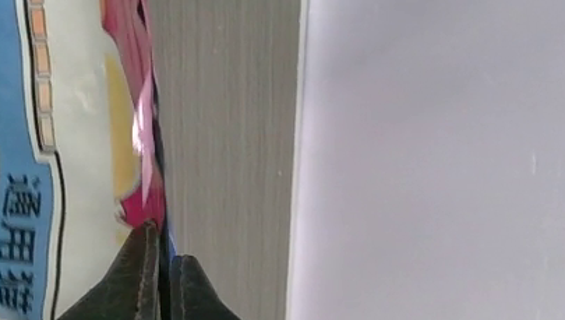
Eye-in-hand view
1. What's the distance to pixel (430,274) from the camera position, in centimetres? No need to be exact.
57 centimeters.
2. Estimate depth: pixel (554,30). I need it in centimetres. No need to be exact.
50 centimeters.
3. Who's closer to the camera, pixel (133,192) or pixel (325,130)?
Pixel (133,192).
